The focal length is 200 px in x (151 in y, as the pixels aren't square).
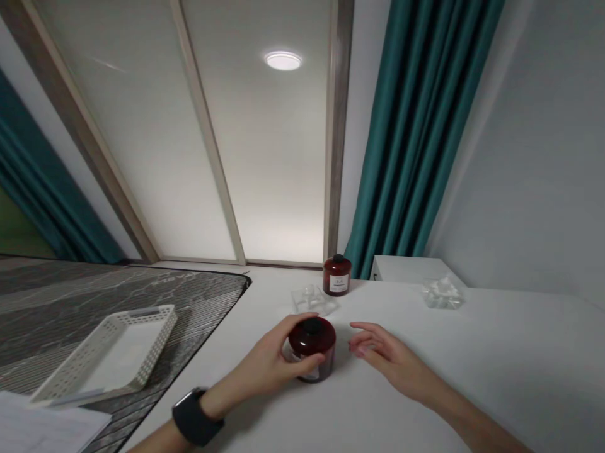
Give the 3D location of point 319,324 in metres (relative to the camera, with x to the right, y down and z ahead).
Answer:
(0.028, 0.207, 0.308)

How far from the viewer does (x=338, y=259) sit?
49.4 centimetres

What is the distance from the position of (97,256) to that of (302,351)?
8.484 ft

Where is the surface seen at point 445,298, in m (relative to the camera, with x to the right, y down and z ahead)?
(0.377, 0.250, 0.479)

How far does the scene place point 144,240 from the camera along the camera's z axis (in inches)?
85.01

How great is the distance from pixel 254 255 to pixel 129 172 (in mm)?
1307

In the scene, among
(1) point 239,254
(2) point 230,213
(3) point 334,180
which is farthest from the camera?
(1) point 239,254

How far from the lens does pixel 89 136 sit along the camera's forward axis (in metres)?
1.540

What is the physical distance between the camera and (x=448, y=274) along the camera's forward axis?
1.470 ft

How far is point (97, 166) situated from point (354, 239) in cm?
202.4

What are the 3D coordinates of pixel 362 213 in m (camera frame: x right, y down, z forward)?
(0.367, -0.110, 1.175)

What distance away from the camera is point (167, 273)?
39.81 inches

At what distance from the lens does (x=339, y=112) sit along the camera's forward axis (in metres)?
1.020

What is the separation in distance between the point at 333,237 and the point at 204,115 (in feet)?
4.262

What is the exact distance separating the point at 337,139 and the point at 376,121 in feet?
0.771

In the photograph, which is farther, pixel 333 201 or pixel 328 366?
pixel 333 201

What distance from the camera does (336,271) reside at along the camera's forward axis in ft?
1.610

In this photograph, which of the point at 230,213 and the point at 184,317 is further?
the point at 230,213

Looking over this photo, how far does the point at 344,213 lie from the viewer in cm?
128.4

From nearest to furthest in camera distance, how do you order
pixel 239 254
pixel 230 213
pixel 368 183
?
pixel 368 183, pixel 230 213, pixel 239 254

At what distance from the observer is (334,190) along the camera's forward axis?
49.42 inches

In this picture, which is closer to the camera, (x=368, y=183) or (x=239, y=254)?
(x=368, y=183)

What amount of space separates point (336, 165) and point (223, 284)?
1.017 m
